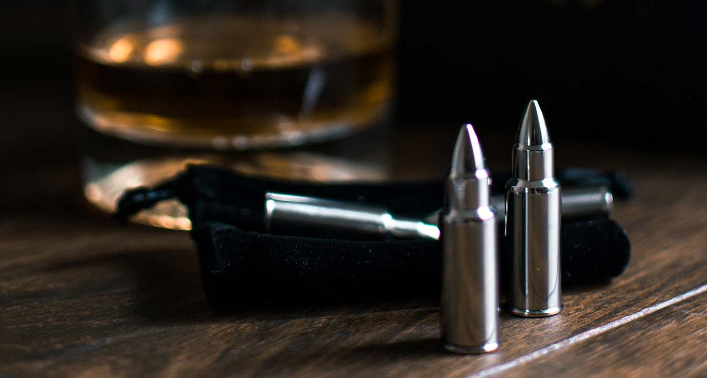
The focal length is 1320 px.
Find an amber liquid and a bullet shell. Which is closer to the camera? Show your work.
Amber liquid: at (235, 80), depth ≈ 38.2 cm
Bullet shell: at (469, 252), depth ≈ 27.8 cm
Comparison: 27.8 < 38.2
Answer: bullet shell
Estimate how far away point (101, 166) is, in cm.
40.0
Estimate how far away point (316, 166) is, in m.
0.400
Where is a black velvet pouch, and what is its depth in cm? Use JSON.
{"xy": [338, 254], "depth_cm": 30.7}
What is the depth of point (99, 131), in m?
0.398
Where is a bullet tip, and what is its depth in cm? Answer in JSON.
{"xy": [467, 153], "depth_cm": 27.6}
